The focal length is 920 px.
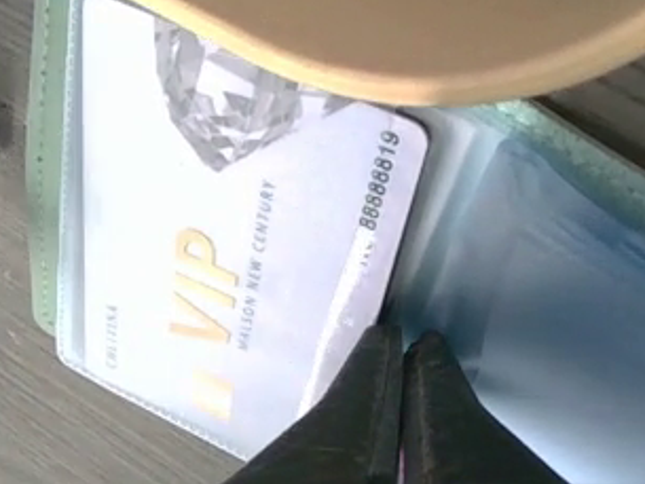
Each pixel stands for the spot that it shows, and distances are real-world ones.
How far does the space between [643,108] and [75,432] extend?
0.174 meters

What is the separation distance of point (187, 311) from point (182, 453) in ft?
0.209

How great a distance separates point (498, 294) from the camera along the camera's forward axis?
131 mm

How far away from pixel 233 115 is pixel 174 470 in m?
0.115

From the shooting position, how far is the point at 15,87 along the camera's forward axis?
17.2 cm

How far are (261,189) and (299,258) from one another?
0.042ft

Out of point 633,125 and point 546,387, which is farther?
point 546,387

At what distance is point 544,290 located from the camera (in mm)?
127

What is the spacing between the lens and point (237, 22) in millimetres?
79

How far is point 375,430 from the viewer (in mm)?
98

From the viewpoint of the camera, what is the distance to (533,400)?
13.7 centimetres

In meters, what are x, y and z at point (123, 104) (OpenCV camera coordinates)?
(-0.030, -0.021, 0.142)

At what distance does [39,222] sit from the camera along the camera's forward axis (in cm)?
18.5

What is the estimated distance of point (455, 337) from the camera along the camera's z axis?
0.139 meters

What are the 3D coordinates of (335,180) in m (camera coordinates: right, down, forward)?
(0.002, -0.009, 0.131)

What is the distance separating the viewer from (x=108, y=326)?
0.175 m

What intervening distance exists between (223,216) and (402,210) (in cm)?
3.1

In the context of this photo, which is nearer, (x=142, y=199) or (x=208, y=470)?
(x=142, y=199)

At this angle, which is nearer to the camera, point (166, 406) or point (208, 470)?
point (166, 406)

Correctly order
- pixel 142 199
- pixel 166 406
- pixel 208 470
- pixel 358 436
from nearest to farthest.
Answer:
pixel 358 436 < pixel 142 199 < pixel 166 406 < pixel 208 470

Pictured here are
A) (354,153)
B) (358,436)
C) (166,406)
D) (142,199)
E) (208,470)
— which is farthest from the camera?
(208,470)

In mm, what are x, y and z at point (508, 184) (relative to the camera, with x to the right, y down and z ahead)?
(25, -8, 121)

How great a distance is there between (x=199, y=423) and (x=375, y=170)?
0.250 ft
